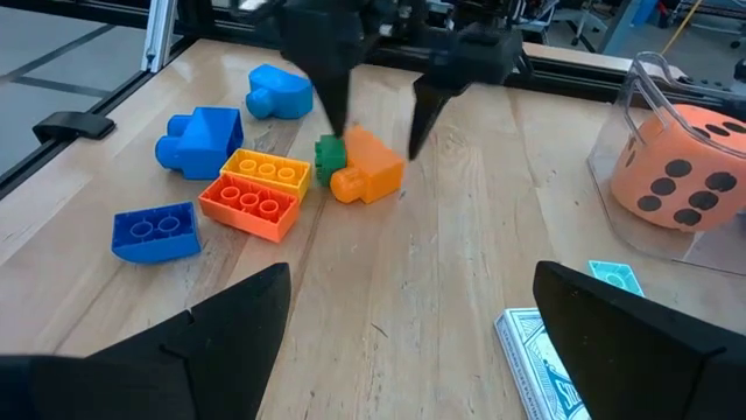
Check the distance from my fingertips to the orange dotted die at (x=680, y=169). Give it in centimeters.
29.5 centimeters
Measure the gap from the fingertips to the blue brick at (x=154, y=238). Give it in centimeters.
20.4 centimeters
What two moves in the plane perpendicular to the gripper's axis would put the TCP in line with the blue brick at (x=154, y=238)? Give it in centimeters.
15.4 centimeters left, 4.6 centimeters down
